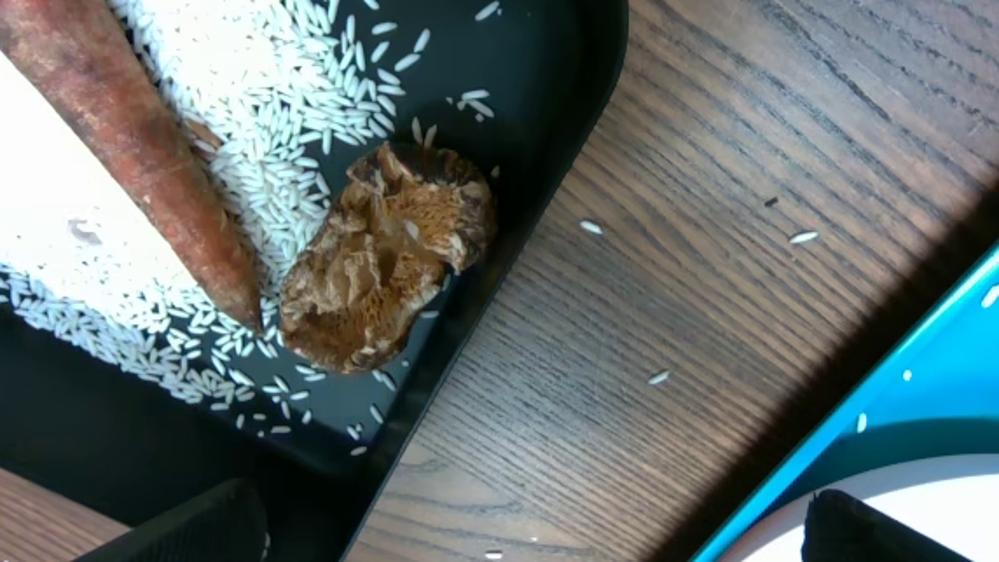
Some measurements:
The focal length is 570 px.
Q: Please give the horizontal and the vertical move that line up the jaws with the sausage @ 58,37. Report lengths in cm. Return JSON. Positive means right and down.
A: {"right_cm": -10.7, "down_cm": -7.2}
Q: Relative to my fingertips, how far to the side is the teal tray @ 978,388? Report lengths in cm. Return JSON. Count right as positive.
A: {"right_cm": 12.5}
Q: How far would my fingertips travel in a straight line to get to the black tray @ 86,430? Report lengths in cm. Return JSON.
A: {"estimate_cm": 15.8}
Q: Give the along-axis distance from the fingertip plane to the sausage @ 58,37. Report lengths in cm. Return JSON.
A: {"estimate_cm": 7.0}
Q: how much further forward from fingertips to the teal tray @ 978,388
Report lengths in cm. Return JSON.
A: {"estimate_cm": 6.1}
